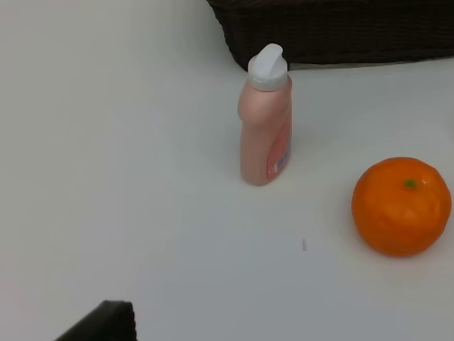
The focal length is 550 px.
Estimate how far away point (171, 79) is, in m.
0.519
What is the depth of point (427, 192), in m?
0.388
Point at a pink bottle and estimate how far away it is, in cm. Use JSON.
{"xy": [265, 104], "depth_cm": 38.9}
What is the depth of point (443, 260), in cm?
41.5
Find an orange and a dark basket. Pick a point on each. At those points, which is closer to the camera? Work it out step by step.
Orange: pixel (401, 198), depth ≈ 38.5 cm
Dark basket: pixel (329, 12), depth ≈ 47.3 cm
Comparison: 38.5 < 47.3
Closer: orange
